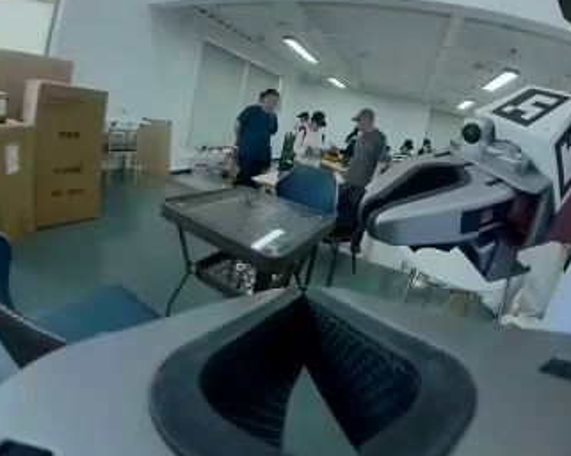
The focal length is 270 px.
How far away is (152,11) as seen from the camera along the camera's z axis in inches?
113.25

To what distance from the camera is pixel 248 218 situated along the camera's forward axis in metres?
1.220

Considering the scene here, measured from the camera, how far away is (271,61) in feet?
17.049

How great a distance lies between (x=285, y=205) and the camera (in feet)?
4.873

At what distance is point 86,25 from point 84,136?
1.998 meters

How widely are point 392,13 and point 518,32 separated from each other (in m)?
1.527

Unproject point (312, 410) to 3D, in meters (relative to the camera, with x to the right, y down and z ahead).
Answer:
(0.120, 0.891, 1.242)

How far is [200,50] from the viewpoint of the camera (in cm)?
398.3

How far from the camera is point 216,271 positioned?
4.526ft

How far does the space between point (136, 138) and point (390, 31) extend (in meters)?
3.865

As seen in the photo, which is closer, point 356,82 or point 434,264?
point 434,264

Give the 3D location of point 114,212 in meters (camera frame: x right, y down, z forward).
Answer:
(-1.630, -0.085, 2.369)

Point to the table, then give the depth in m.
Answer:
(242,223), 1.150 m

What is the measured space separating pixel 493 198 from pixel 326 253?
242.8 centimetres

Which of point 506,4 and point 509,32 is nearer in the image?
point 506,4

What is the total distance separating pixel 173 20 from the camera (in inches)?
127.89

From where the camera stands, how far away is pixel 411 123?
477.1 centimetres

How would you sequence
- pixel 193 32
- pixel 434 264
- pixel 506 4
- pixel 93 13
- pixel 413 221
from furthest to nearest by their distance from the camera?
pixel 193 32 > pixel 93 13 > pixel 506 4 > pixel 434 264 > pixel 413 221
